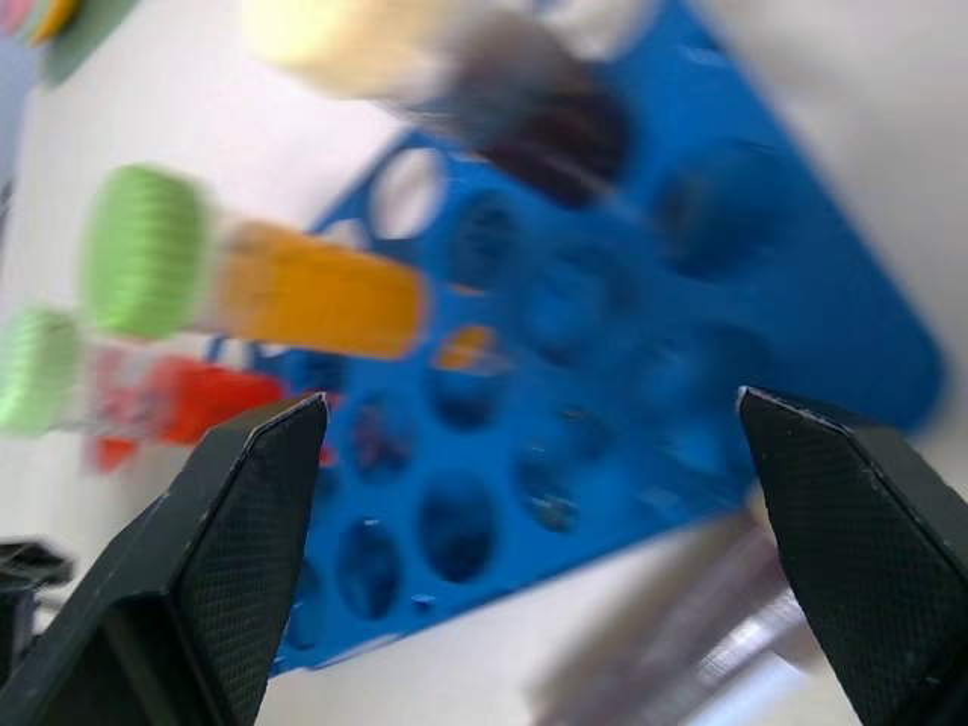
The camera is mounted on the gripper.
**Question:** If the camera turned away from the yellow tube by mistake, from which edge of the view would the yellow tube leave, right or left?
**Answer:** Left.

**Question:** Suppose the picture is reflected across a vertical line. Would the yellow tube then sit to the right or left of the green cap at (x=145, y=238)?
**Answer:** Left.

